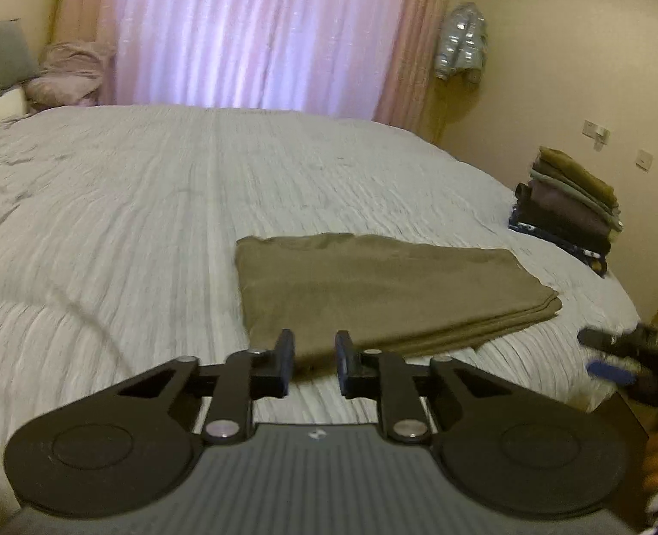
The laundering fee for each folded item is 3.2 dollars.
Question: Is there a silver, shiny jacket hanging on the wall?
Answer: Yes, there is.

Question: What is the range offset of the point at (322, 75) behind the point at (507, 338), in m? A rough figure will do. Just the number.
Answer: 1.41

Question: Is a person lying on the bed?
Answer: No, nobody is.

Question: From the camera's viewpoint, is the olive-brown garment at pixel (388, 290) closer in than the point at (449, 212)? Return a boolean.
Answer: True

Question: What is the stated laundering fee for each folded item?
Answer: 3.2 dollars

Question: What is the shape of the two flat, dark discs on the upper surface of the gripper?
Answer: The discs are round.

